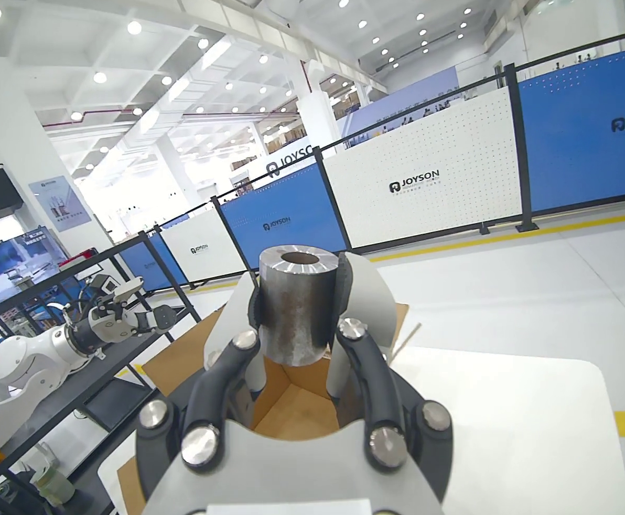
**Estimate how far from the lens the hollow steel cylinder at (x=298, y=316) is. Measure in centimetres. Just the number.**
11.5

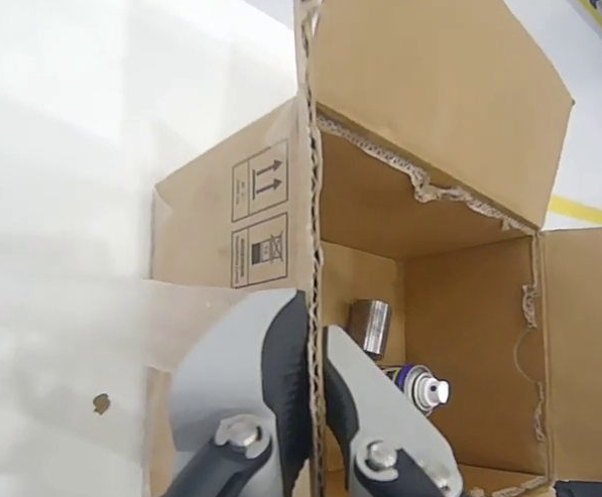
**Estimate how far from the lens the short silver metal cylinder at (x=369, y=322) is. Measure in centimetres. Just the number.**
37.6

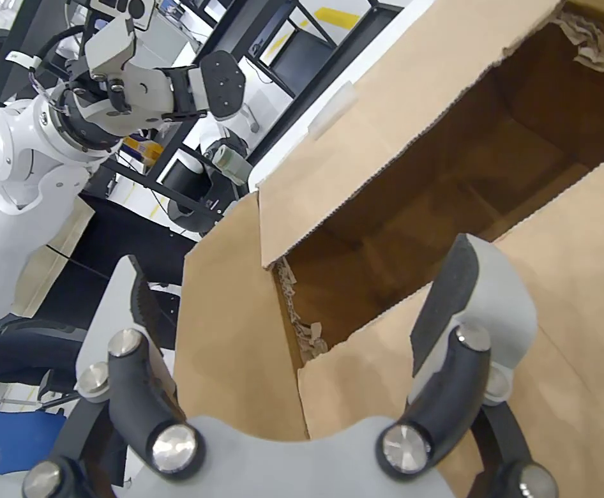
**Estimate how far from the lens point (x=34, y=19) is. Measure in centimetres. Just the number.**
49.2

